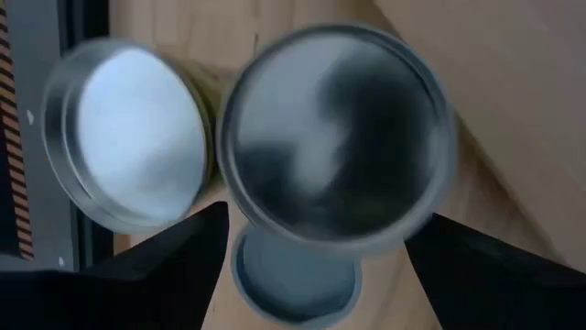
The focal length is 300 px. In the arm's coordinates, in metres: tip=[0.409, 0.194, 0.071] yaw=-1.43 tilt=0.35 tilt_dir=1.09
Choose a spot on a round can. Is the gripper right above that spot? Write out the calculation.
Round can: pixel (126, 123)
Spot straight below the gripper: (322, 220)
Error right in the picture ≈ -0.065 m
Error up in the picture ≈ 0.036 m
Picture right, in the arm's axes = (cos(yaw), sin(yaw)) = (cos(-1.43), sin(-1.43)) = (0.140, -0.990)
Picture up, in the arm's axes = (-sin(yaw), cos(yaw)) = (0.990, 0.140)
Move = error right × picture right + error up × picture up = -0.065 × (0.140, -0.990) + 0.036 × (0.990, 0.140) = (0.027, 0.069) m
New position = tip + move = (0.409, 0.194) + (0.027, 0.069) = (0.436, 0.263) m
Length of the move = √(0.027² + 0.069²) = 0.074 m
Lined up (within 0.02 m)? 0.074 ≥ 0.02, so no
